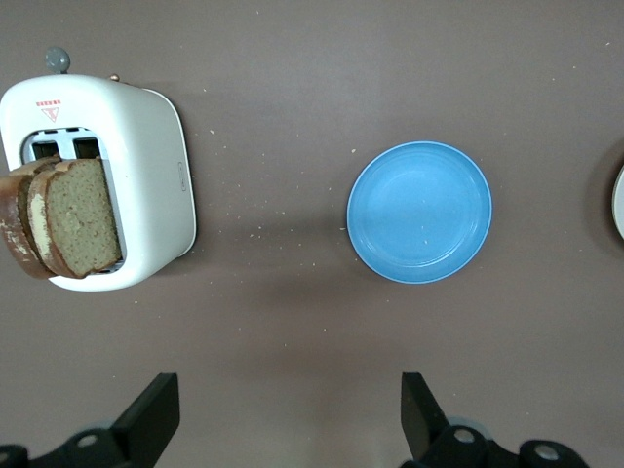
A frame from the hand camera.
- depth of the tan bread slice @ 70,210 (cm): 34.0
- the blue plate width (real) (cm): 19.7
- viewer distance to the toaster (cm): 36.2
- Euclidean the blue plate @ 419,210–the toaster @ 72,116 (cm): 42.7
